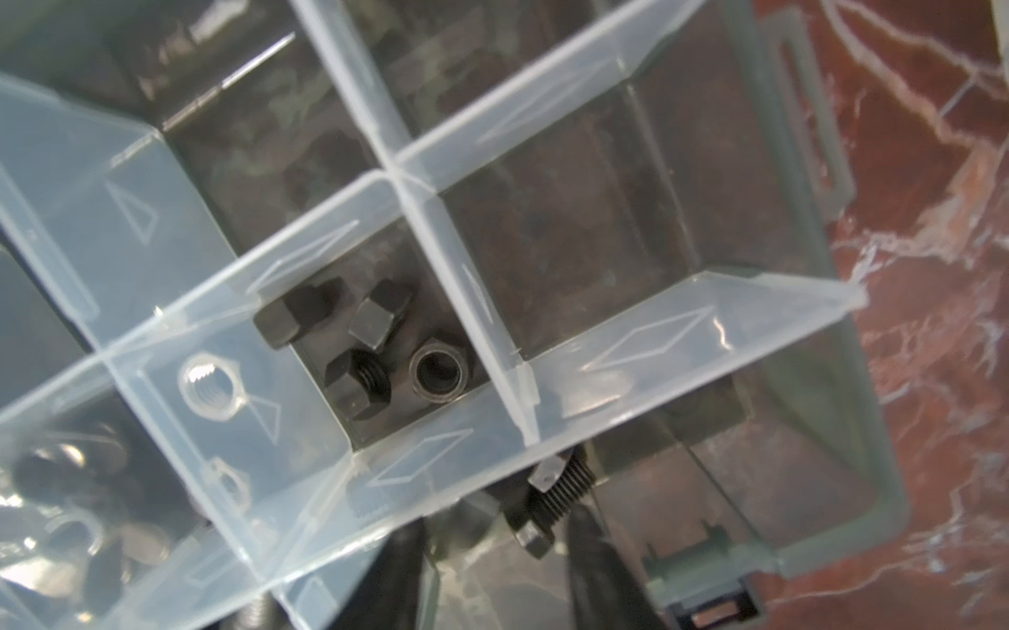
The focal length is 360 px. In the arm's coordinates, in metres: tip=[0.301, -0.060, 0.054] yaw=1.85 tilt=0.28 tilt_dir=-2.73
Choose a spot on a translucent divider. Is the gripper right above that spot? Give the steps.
Translucent divider: at (436, 469)
Where the gripper would land: (500, 432)
Gap right in the image ≈ -0.016 m
Gap up in the image ≈ 0.013 m (as if seen from straight overhead; perspective puts the point's pixel below the landing spot)
Image right, in the arm's axes = (cos(yaw), sin(yaw)) = (cos(1.85), sin(1.85)) = (-0.276, 0.961)
Image up, in the arm's axes = (-sin(yaw), cos(yaw)) = (-0.961, -0.276)
Move = gap right * image right + gap up * image up = -0.016 * (-0.276, 0.961) + 0.013 * (-0.961, -0.276) = (-0.008, -0.019) m
New position = tip + move = (0.301, -0.060) + (-0.008, -0.019) = (0.293, -0.079) m
Length of the move = sqrt((-0.008)^2 + (-0.019)^2) = 0.021 m
Lined up (within 0.02 m)? 0.021 >= 0.02, so no
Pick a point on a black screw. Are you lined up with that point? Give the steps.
Black screw: at (549, 499)
Where the gripper would land: (500, 432)
Gap right in the image ≈ 0.017 m
Gap up in the image ≈ -0.015 m
Image right, in the arm's axes = (cos(yaw), sin(yaw)) = (cos(1.85), sin(1.85)) = (-0.276, 0.961)
Image up, in the arm's axes = (-sin(yaw), cos(yaw)) = (-0.961, -0.276)
Move = gap right * image right + gap up * image up = 0.017 * (-0.276, 0.961) + (-0.015) * (-0.961, -0.276) = (0.010, 0.020) m
New position = tip + move = (0.301, -0.060) + (0.010, 0.020) = (0.311, -0.040) m
Length of the move = sqrt(0.010^2 + 0.020^2) = 0.022 m
Lined up (within 0.02 m)? 0.022 >= 0.02, so no
